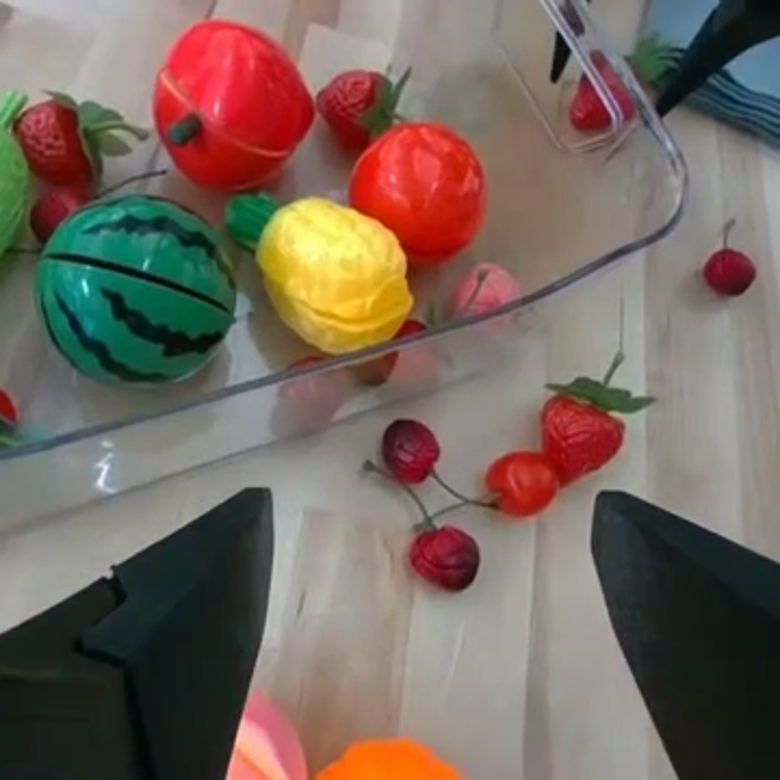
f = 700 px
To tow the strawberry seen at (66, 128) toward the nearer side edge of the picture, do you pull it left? Yes
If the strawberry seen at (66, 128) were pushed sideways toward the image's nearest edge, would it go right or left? Left
